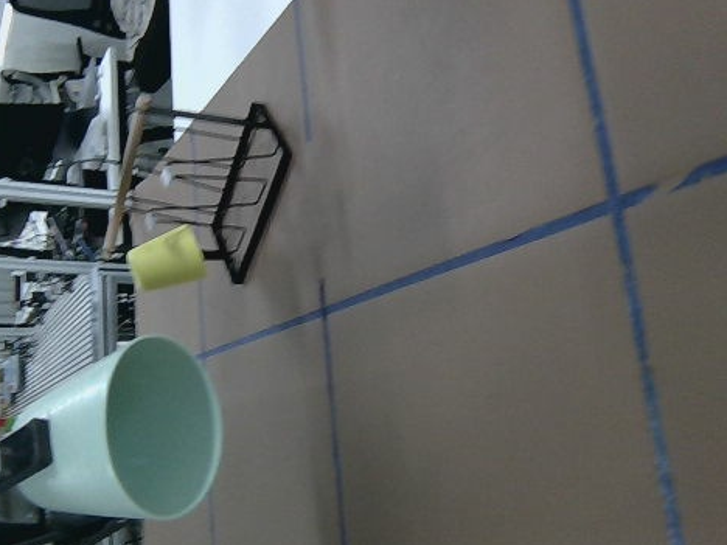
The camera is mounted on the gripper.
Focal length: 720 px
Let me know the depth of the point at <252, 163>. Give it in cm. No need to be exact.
Roughly 99 cm.
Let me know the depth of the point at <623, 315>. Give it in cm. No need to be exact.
Roughly 47 cm.
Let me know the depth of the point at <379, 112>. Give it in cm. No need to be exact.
Roughly 72 cm.
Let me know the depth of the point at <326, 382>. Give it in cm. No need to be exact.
Roughly 80 cm.
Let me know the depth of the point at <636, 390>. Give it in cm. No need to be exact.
Roughly 46 cm.
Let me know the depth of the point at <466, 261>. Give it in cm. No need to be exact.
Roughly 60 cm.
